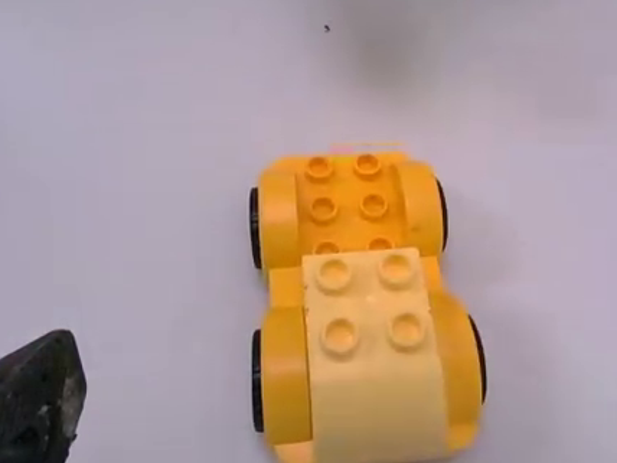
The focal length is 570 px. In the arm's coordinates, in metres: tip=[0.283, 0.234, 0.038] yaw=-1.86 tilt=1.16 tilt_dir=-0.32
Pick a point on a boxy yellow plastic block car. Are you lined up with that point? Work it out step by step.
Boxy yellow plastic block car: pixel (368, 355)
Going straight down, the gripper lands at: (347, 425)
Error right in the image ≈ 0.005 m
Error up in the image ≈ 0.015 m
Image right, in the arm's axes = (cos(yaw), sin(yaw)) = (cos(-1.86), sin(-1.86)) = (-0.285, -0.958)
Image up, in the arm's axes = (-sin(yaw), cos(yaw)) = (0.958, -0.285)
Move = error right * image right + error up * image up = 0.005 * (-0.285, -0.958) + 0.015 * (0.958, -0.285) = (0.013, -0.009) m
Target = tip + move = (0.283, 0.234) + (0.013, -0.009) = (0.296, 0.225) m
Distance to move = sqrt(0.013^2 + (-0.009)^2) = 0.016 m
Lined up (within 0.02 m)? 0.016 < 0.02, so yes
